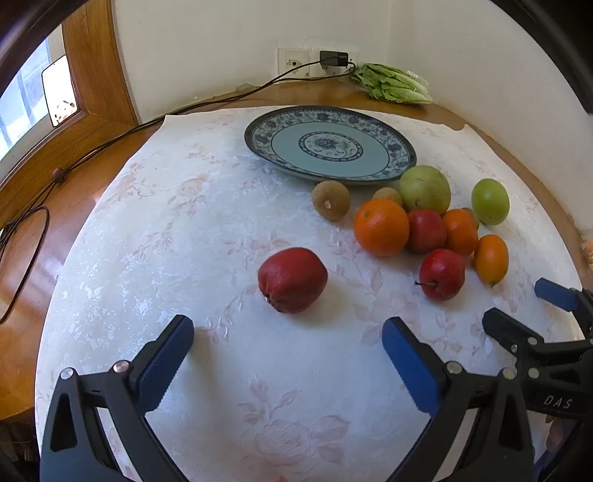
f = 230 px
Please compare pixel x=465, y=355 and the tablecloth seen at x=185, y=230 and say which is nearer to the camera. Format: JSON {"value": "pixel x=465, y=355"}
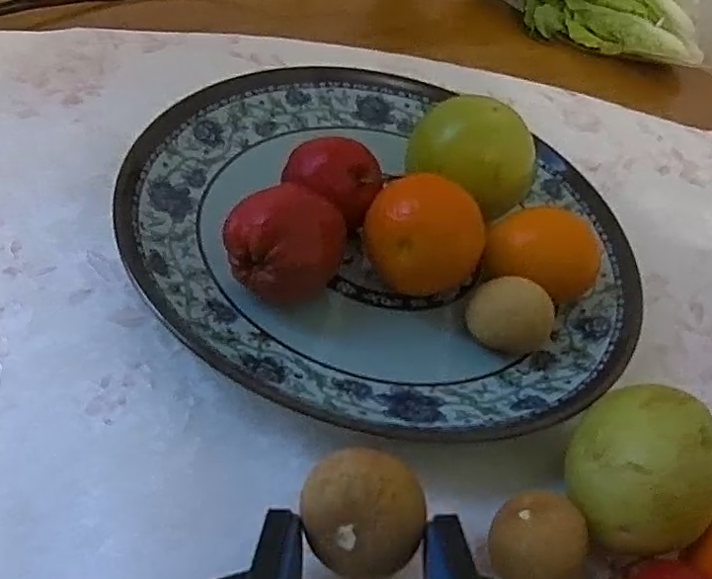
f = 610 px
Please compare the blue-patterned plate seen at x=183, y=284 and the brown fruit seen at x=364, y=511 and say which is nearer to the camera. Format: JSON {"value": "brown fruit"}
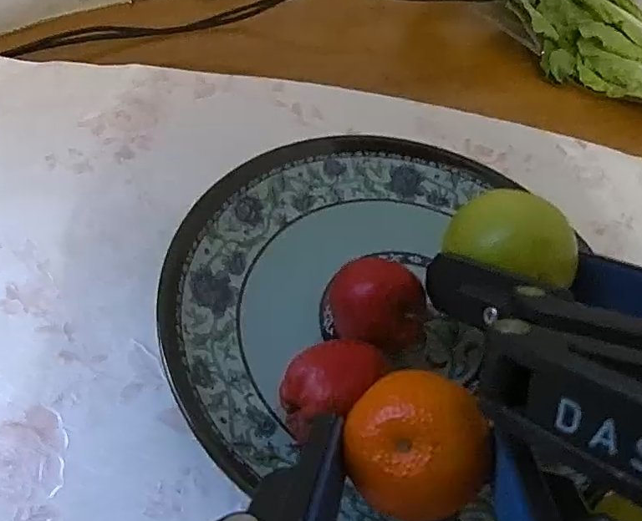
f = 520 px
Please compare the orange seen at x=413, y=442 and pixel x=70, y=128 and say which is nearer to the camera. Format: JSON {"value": "orange seen at x=413, y=442"}
